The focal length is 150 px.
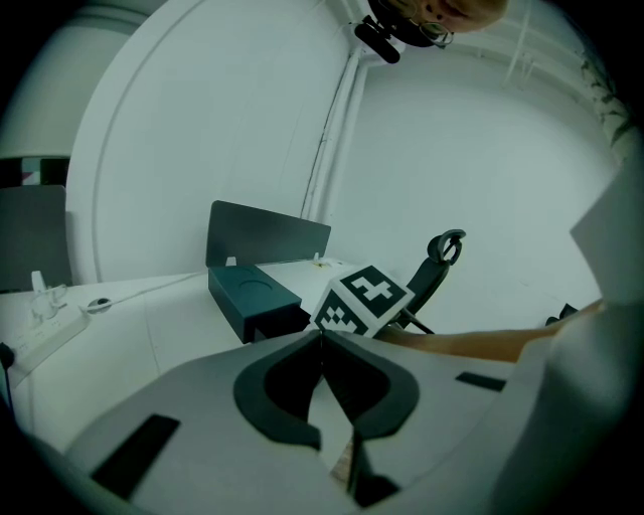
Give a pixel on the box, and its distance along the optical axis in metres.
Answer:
(253, 296), 0.318 metres

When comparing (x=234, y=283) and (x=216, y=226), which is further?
(x=216, y=226)

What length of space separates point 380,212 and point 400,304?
1081mm

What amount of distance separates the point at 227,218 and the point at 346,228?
0.90 meters

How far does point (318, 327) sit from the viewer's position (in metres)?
0.16

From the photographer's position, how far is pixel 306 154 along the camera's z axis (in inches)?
32.58

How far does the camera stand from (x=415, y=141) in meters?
0.89

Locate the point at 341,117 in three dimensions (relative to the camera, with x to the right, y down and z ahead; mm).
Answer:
(146, -1072, 919)

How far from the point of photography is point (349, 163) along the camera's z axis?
1.13 m

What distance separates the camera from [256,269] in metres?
0.46

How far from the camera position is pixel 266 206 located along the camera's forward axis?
732mm

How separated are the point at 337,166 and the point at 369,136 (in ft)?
1.36

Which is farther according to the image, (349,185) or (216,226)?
(349,185)

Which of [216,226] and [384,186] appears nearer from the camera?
[216,226]

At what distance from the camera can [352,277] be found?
0.15 metres

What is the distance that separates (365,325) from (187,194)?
0.65m

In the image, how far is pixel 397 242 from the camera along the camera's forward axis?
3.419ft

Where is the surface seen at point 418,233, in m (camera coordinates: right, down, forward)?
(0.680, -0.162, 0.973)
